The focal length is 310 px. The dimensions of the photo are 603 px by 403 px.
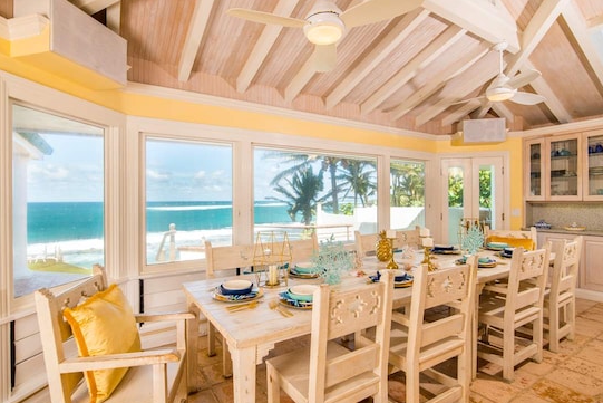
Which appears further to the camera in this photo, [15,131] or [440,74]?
[440,74]

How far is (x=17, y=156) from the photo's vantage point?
1971 millimetres

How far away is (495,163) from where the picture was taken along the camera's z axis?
509 cm

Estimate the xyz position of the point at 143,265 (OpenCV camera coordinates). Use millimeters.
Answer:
(-1491, 597, 2825)

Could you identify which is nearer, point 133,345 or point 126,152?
point 133,345

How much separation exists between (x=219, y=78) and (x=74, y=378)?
2837 millimetres

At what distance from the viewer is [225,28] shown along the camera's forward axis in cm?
268

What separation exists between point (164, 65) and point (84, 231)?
1694 mm

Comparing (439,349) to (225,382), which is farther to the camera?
(225,382)

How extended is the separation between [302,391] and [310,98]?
334 centimetres

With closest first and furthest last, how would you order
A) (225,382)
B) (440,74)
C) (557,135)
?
(225,382), (440,74), (557,135)

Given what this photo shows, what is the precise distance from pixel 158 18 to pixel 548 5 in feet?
11.7

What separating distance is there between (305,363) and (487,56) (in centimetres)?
399

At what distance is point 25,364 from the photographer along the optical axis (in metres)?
1.91

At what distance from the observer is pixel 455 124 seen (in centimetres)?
544

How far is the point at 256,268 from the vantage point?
9.61ft

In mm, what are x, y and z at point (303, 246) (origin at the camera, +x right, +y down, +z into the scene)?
(12, 404, 2811)

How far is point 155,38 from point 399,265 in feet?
9.30

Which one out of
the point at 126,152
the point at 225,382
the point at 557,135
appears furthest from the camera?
the point at 557,135

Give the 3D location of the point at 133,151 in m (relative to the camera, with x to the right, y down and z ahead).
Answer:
(-1.55, -0.46, 2.75)

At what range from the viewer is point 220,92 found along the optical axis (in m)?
3.26

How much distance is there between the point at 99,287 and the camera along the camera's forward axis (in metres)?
1.71

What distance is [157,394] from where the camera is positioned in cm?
129
